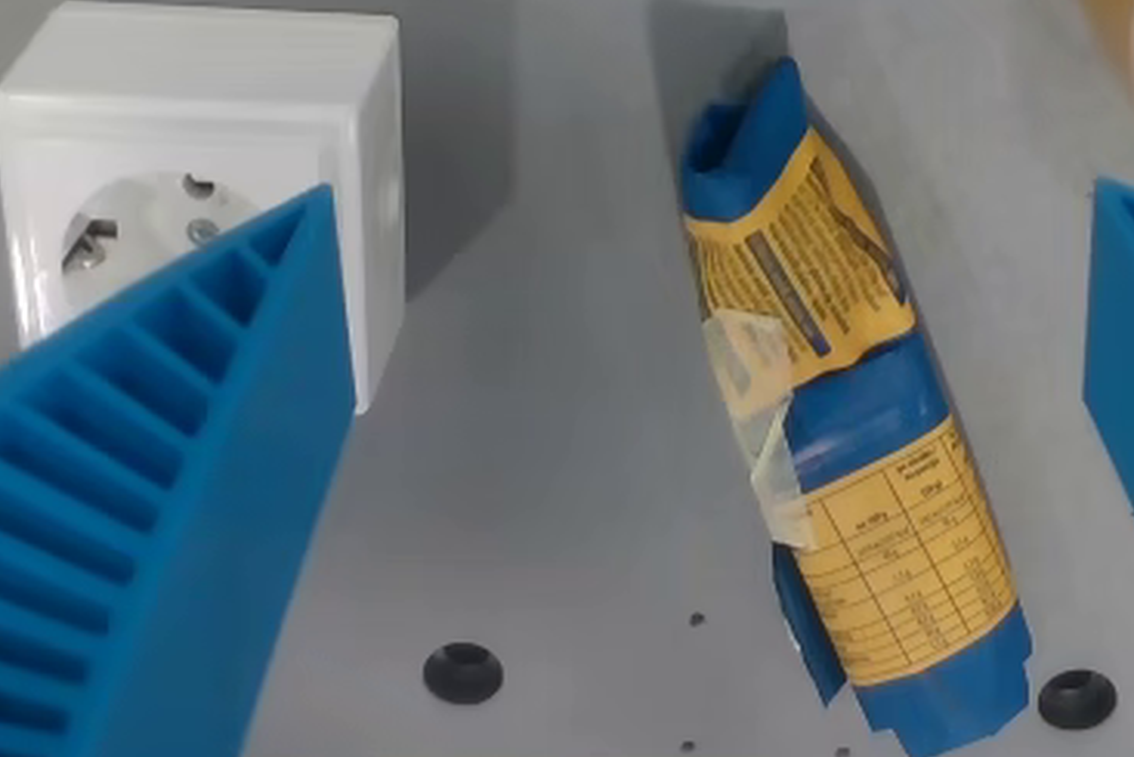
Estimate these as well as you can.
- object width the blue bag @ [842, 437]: 42 mm
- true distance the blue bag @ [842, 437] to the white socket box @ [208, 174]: 132 mm
